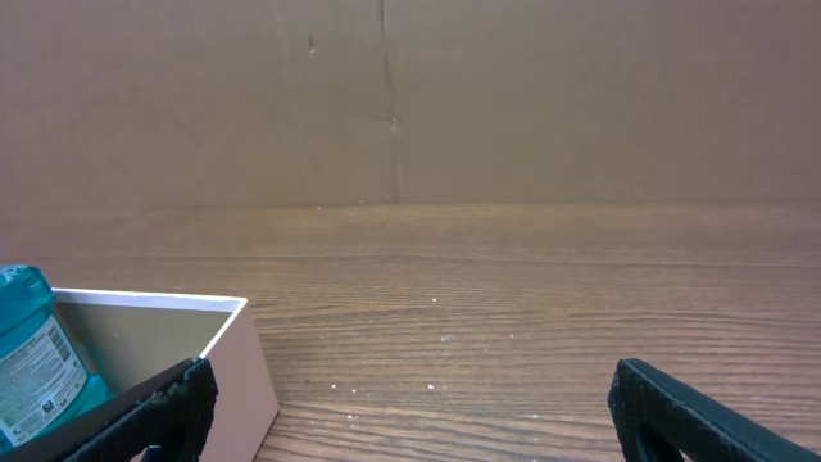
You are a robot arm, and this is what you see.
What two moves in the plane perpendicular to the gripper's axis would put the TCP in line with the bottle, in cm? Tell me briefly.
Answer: Needs 22.6cm left and 12.9cm down to point at the bottle.
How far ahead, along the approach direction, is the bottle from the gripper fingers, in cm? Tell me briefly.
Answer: Roughly 12.1cm.
